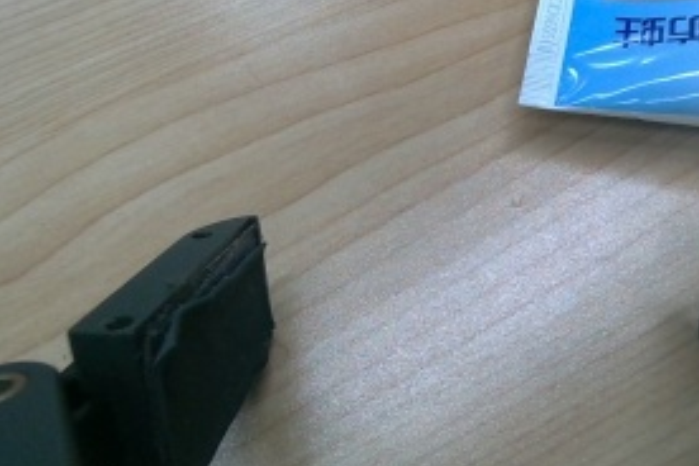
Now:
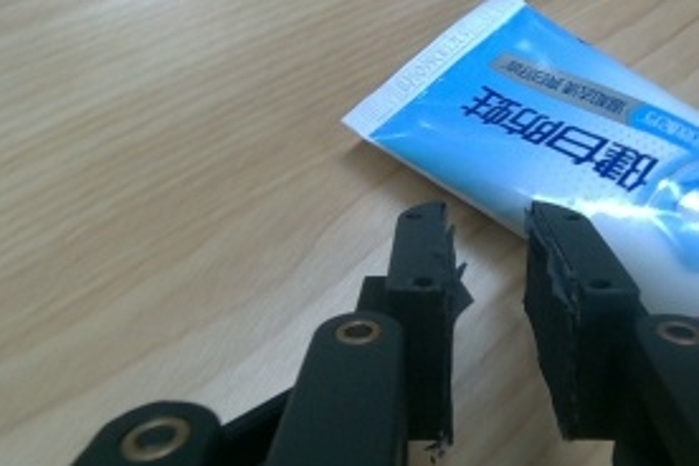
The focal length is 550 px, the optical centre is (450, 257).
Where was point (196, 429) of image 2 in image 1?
on the gripper
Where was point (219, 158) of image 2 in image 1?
out of view
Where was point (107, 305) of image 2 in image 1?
out of view
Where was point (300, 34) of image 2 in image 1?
out of view
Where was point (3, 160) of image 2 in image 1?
out of view
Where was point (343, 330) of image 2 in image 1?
on the gripper
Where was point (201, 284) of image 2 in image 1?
out of view
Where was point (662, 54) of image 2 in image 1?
out of view
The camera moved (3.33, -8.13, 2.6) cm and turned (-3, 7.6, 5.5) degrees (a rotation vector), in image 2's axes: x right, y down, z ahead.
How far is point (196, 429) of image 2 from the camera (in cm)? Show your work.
Same point in image 1: it moves with the camera, so can't triangulate
Estimated depth ~ 6.1 cm
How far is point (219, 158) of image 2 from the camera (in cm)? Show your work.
Same point in image 1: out of view, so can't triangulate
Estimated depth ~ 12.2 cm
